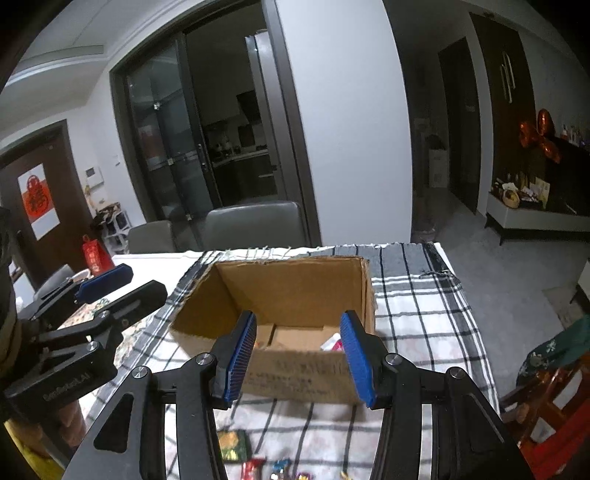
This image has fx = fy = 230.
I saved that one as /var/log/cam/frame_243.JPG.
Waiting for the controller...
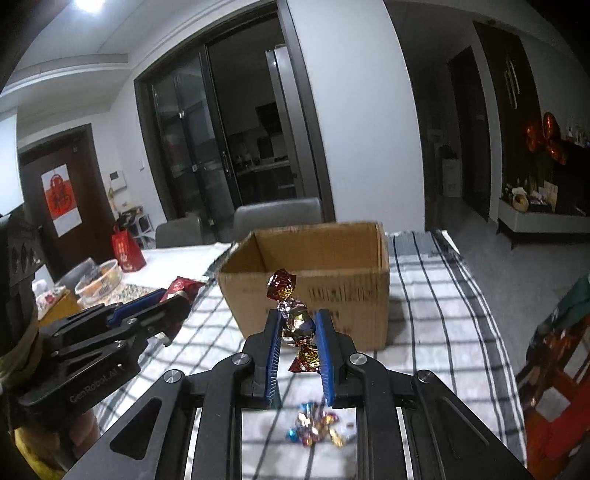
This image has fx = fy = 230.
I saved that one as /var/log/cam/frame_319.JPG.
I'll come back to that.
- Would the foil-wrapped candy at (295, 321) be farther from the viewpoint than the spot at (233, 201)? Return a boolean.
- False
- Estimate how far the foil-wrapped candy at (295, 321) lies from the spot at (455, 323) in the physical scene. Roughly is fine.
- Roughly 13 inches.
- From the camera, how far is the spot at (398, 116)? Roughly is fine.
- Roughly 41 inches.
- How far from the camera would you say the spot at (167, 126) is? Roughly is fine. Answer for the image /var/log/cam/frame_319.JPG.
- Roughly 62 inches.
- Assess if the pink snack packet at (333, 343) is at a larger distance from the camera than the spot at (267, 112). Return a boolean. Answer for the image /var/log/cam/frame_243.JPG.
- False
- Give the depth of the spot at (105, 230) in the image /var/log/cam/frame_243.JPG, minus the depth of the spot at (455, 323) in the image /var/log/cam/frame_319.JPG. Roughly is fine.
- 52 inches.
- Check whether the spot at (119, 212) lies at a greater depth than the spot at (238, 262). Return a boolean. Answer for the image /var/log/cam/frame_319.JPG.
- True
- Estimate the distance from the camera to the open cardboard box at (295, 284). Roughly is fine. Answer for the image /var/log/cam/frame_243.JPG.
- Roughly 13 inches.
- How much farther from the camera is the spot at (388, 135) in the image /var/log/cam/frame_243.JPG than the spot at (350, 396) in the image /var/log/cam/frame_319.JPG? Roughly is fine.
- 39 inches.
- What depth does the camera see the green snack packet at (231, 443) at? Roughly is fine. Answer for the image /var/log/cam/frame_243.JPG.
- Roughly 8 inches.
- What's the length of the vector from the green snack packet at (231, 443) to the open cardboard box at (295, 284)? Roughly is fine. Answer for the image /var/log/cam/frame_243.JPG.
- Roughly 10 inches.
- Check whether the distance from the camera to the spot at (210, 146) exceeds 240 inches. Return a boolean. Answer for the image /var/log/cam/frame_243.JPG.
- False
